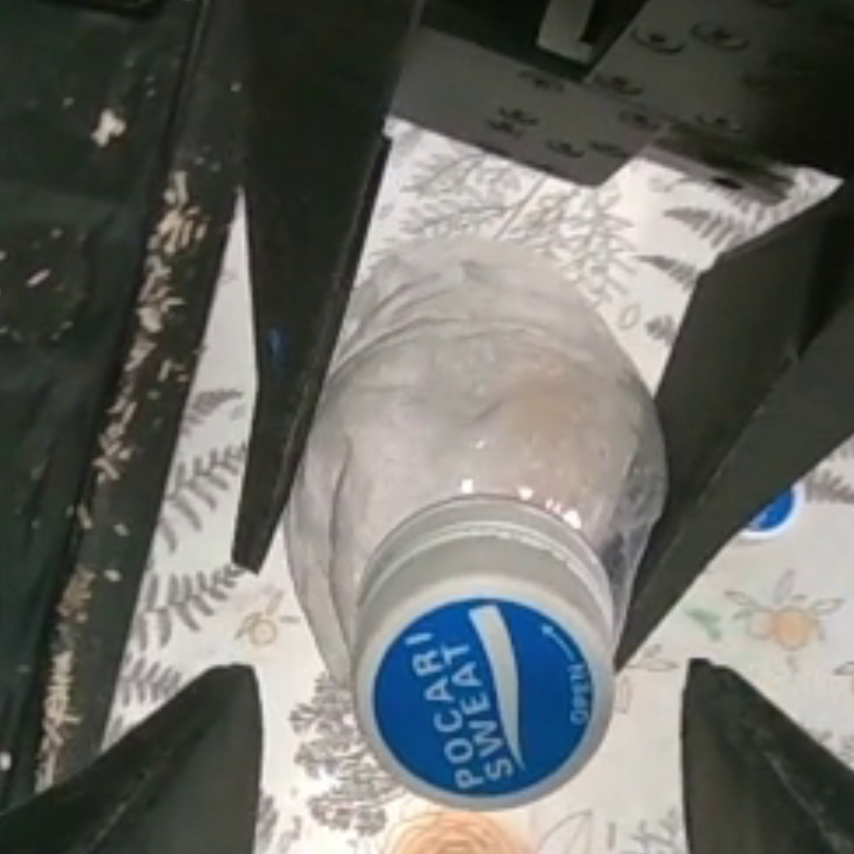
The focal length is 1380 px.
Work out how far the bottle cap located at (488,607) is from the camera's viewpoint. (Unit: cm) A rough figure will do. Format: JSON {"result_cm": 15}
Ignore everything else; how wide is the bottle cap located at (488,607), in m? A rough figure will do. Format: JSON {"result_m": 0.03}
